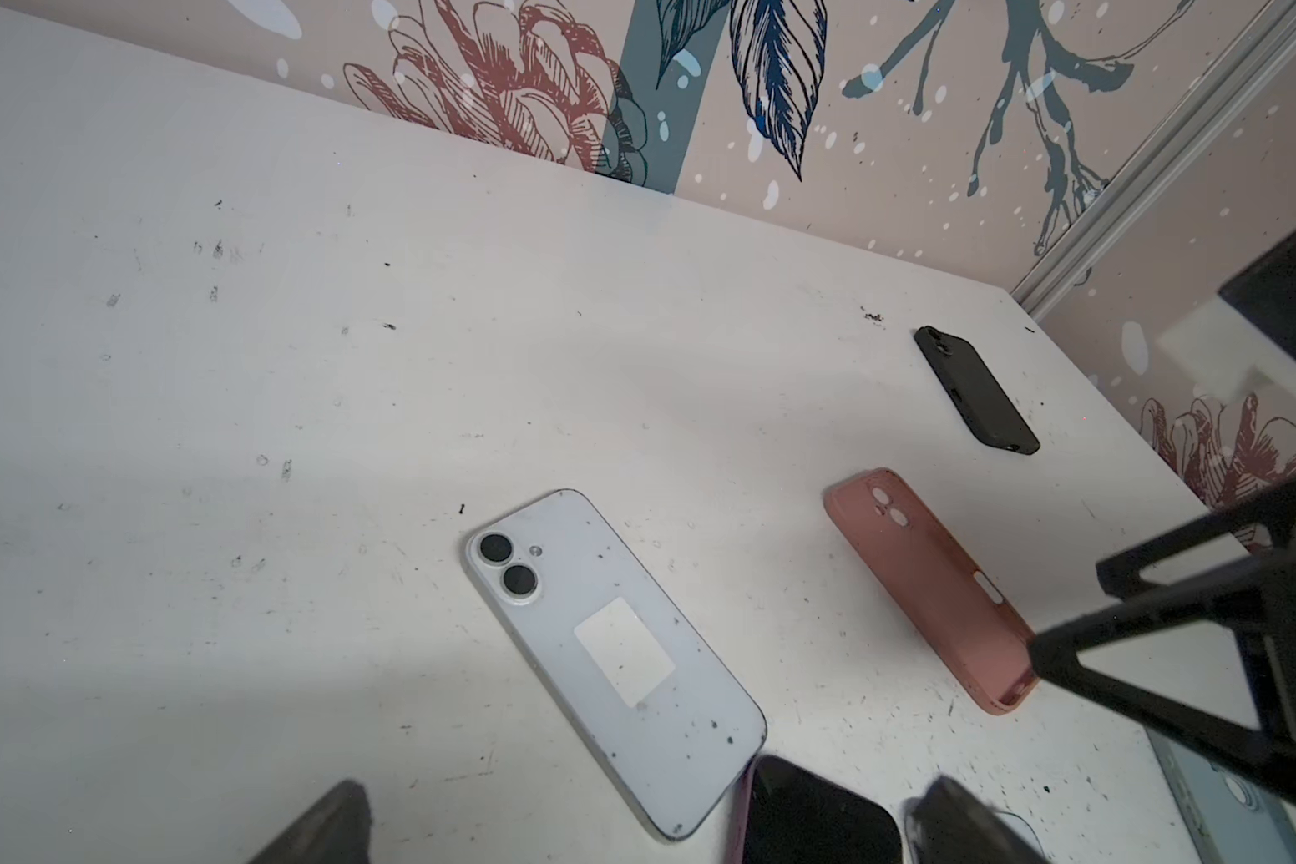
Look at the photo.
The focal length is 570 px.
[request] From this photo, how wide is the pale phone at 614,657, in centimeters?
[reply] 7.0
